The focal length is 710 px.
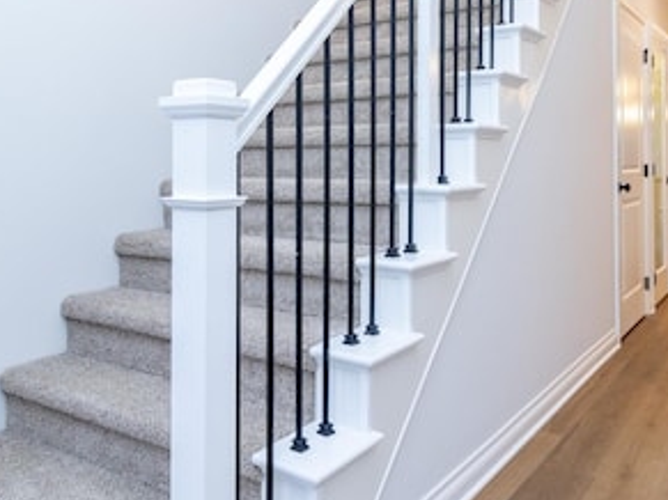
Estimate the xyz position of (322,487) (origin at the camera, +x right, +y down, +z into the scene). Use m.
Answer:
(-0.03, 0.50, 1.59)

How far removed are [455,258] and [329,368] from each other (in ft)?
1.77

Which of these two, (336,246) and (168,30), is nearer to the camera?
(336,246)

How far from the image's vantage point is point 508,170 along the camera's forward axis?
2471mm

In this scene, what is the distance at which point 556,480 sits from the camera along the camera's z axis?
8.04 ft

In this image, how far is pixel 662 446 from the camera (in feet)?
8.94

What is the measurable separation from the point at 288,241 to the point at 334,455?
0.84m

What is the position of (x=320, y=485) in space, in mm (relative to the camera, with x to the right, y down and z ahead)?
(-33, 487, 1574)

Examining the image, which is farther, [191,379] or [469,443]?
[469,443]

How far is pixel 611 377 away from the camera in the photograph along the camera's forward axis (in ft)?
11.6

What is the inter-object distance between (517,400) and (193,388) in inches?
66.4

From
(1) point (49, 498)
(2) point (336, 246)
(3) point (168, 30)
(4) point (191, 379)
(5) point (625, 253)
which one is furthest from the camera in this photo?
(5) point (625, 253)

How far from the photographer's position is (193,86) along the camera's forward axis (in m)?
1.26

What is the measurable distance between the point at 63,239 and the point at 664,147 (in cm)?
458

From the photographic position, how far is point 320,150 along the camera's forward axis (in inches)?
102

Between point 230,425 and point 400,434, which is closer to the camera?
point 230,425

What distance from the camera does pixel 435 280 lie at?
78.2 inches

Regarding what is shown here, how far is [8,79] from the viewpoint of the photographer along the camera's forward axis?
2137mm

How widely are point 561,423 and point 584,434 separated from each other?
12 centimetres

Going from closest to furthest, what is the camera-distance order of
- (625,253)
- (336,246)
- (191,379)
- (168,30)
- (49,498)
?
1. (191,379)
2. (49,498)
3. (336,246)
4. (168,30)
5. (625,253)

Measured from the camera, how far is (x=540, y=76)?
274 cm

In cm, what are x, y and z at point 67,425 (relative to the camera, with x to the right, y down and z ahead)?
(-77, 49, 208)

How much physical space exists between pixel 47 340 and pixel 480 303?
1.42m
